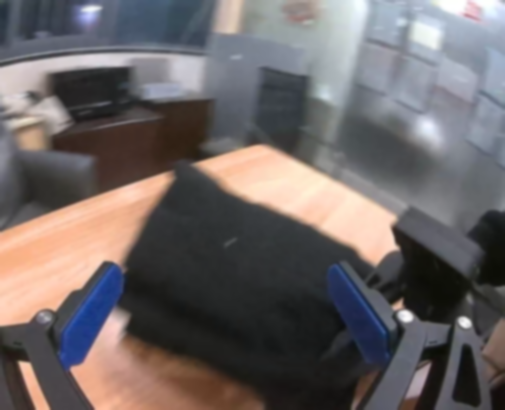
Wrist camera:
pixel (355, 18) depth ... 116.7cm.
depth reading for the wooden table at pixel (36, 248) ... 25.1cm.
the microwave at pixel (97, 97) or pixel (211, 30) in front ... The microwave at pixel (97, 97).
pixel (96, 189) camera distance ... 73.3cm.
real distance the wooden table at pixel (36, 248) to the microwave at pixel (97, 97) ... 112.9cm.
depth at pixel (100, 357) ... 18.1cm.
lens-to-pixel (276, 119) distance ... 148.9cm.
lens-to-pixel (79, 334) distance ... 6.0cm.
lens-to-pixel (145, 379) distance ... 18.2cm.
